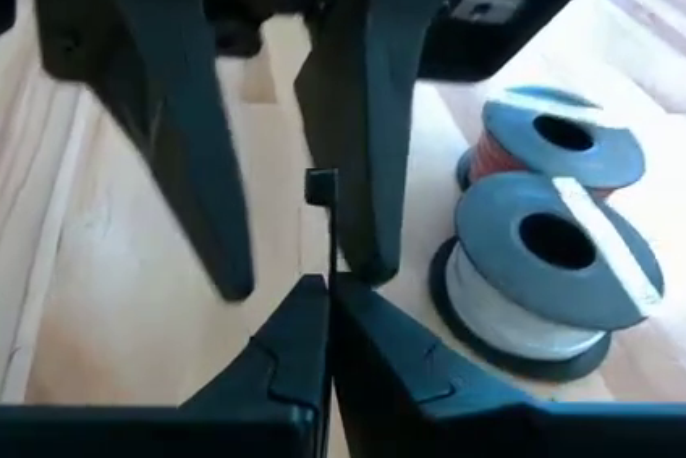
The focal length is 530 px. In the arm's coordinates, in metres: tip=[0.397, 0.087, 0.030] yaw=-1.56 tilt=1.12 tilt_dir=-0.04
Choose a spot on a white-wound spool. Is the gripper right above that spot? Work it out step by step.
White-wound spool: pixel (525, 335)
Going straight down, the gripper lands at: (339, 303)
Error right in the picture ≈ 0.068 m
Error up in the picture ≈ 0.022 m (measured parallel to the ground, though from here the point appears below the landing spot)
Picture right, in the arm's axes = (cos(yaw), sin(yaw)) = (cos(-1.56), sin(-1.56)) = (0.011, -1.000)
Picture up, in the arm's axes = (-sin(yaw), cos(yaw)) = (1.000, 0.011)
Move = error right × picture right + error up × picture up = 0.068 × (0.011, -1.000) + 0.022 × (1.000, 0.011) = (0.023, -0.068) m
Target = tip + move = (0.397, 0.087) + (0.023, -0.068) = (0.420, 0.019) m
Distance to move = √(0.023² + (-0.068)²) = 0.072 m
Lined up (within 0.02 m)? 0.072 ≥ 0.02, so no
